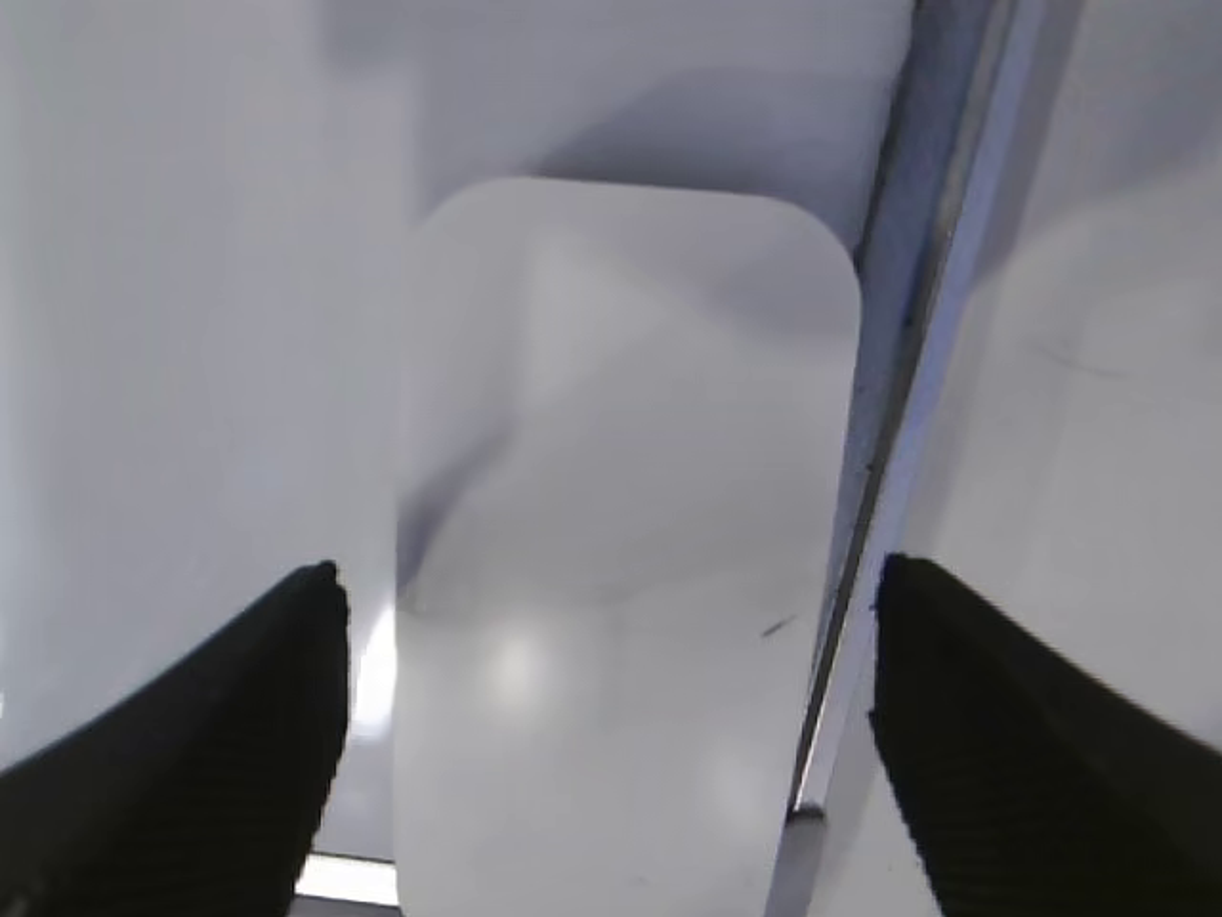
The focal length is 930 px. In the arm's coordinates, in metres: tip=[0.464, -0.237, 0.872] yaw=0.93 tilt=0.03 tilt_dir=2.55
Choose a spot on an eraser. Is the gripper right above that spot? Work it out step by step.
Eraser: at (621, 575)
Going straight down, the gripper lands at: (604, 544)
Error right in the picture: about 0.003 m
Error up in the picture: about -0.005 m
Picture right, in the arm's axes = (cos(yaw), sin(yaw)) = (cos(0.93), sin(0.93)) = (0.598, 0.802)
Picture up, in the arm's axes = (-sin(yaw), cos(yaw)) = (-0.802, 0.598)
Move = error right * picture right + error up * picture up = 0.003 * (0.598, 0.802) + (-0.005) * (-0.802, 0.598) = (0.006, -0.001) m
New position = tip + move = (0.464, -0.237) + (0.006, -0.001) = (0.470, -0.238) m
Distance to move = sqrt(0.006^2 + (-0.001)^2) = 0.006 m
Lined up (within 0.02 m)? 0.006 < 0.02, so yes
